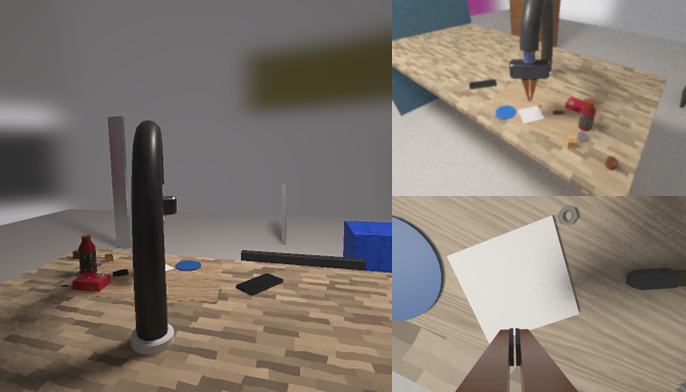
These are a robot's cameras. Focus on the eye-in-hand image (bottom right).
In this camera frame, the fingers aim at the tile at pixel (x=516, y=279) once they move up.
In the pointing direction, the distance still to close between the jaws and the tile at pixel (x=516, y=279) is 7.6 cm.
I can touch the plug at pixel (x=658, y=279) with my fingertips by moving 11.6 cm to the right, 1.5 cm up and 6.4 cm forward.
The lateral move that lines the hand up with the tile at pixel (x=516, y=279) is 0.3 cm to the right.
